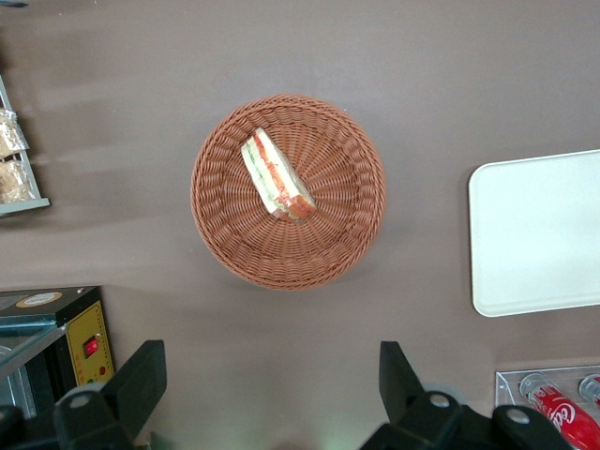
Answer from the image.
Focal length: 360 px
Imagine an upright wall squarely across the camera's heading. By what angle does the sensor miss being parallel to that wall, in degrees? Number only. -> 79
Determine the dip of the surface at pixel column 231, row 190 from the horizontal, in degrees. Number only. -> 2
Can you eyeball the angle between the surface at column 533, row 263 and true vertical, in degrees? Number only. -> 90
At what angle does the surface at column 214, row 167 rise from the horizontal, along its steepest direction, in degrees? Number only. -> 58
